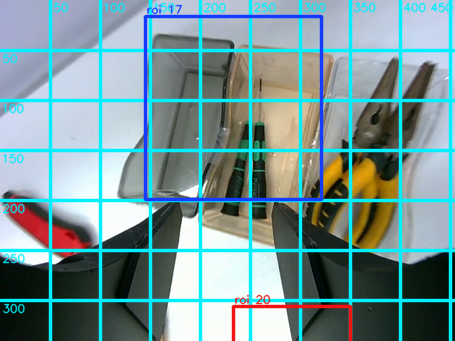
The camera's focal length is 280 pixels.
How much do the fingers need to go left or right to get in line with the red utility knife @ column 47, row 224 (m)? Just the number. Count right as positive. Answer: -0.212
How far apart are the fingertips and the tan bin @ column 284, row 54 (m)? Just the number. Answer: 0.154
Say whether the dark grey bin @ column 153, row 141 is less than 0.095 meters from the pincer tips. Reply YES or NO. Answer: NO.
